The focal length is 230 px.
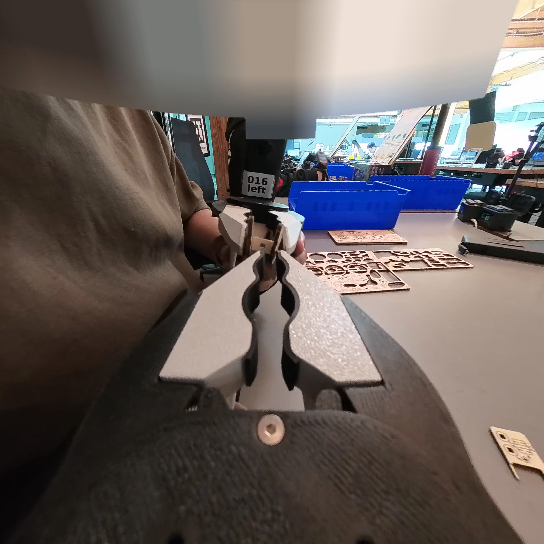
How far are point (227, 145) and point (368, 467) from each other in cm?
204.5

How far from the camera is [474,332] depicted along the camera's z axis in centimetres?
27.1

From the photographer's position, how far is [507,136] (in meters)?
4.358

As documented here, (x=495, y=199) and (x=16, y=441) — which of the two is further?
(x=495, y=199)

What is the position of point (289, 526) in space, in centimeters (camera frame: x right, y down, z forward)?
(0.3, 4.2, 3.8)

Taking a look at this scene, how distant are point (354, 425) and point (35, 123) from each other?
0.178 m

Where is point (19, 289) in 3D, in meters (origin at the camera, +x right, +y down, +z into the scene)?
(-0.104, 0.007, 0.094)

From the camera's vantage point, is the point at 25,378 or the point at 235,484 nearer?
the point at 235,484

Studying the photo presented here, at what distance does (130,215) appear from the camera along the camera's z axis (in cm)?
17.4

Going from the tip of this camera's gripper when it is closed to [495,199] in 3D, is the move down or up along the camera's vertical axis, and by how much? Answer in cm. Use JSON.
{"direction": "up", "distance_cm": 19.2}

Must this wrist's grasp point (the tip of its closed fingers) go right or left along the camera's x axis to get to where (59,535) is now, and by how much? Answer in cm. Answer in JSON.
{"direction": "left", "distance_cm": 3.4}

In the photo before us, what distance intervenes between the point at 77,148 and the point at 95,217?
1.52 inches

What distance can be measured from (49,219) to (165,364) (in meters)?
0.107

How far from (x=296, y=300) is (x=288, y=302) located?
0.034 feet

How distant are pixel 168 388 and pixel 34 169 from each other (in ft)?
0.411

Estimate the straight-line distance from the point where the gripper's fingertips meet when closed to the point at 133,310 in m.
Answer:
0.107

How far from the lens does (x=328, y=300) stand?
0.304 feet

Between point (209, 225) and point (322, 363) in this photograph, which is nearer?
point (322, 363)

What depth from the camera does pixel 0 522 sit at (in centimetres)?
11.0

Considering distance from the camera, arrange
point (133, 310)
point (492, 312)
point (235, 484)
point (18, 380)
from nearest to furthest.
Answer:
1. point (235, 484)
2. point (18, 380)
3. point (133, 310)
4. point (492, 312)

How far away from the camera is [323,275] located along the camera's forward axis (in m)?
0.392

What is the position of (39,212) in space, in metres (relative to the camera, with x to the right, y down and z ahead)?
(-0.112, -0.029, 0.110)

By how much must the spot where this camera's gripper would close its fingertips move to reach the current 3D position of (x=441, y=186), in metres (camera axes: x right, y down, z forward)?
(0.593, -0.284, 0.647)

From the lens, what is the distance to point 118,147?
0.179m

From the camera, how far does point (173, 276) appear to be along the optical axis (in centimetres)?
25.7

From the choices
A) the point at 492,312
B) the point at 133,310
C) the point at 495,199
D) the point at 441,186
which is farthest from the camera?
the point at 441,186

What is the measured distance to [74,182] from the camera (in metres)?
0.128
